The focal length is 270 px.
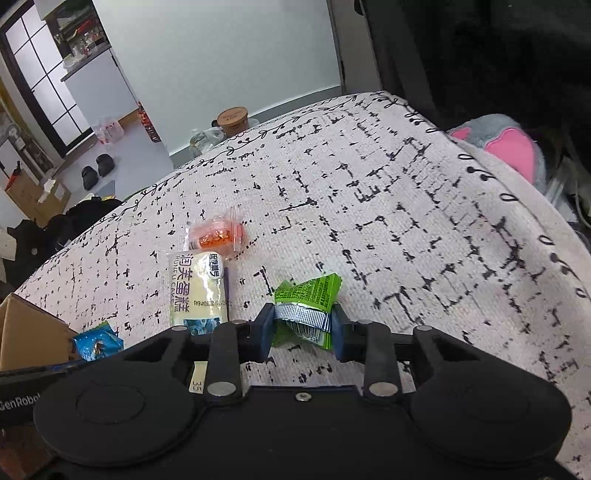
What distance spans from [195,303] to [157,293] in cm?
7.1

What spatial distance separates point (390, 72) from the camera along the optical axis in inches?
10.90

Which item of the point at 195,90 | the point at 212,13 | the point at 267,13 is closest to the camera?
the point at 212,13

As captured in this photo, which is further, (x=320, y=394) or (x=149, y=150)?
(x=149, y=150)

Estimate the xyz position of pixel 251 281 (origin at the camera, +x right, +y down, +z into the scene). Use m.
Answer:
(-0.038, 0.028, 0.199)

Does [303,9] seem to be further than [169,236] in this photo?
Yes

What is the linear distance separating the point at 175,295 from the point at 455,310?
0.181 metres

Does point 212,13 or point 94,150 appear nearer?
point 212,13

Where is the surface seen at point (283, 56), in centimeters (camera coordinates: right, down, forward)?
(-8.8, -83.3, 102.9)

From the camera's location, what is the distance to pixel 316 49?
104.6 cm

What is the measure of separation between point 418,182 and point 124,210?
0.335 m

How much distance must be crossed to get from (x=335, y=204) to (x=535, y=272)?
0.521ft

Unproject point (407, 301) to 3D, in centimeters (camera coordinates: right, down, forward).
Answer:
(6.3, 3.5, 15.5)

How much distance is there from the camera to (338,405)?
0.172 ft

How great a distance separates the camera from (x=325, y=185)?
9.26 inches

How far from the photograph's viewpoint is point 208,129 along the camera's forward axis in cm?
105.6

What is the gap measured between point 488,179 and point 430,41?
13.3 cm

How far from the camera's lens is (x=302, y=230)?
207mm

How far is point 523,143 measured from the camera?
0.157 metres

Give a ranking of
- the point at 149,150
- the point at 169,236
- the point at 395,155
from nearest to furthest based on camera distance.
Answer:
1. the point at 395,155
2. the point at 169,236
3. the point at 149,150

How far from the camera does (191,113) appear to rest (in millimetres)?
1081

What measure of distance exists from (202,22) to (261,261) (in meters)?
1.139

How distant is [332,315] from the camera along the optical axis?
12.4cm
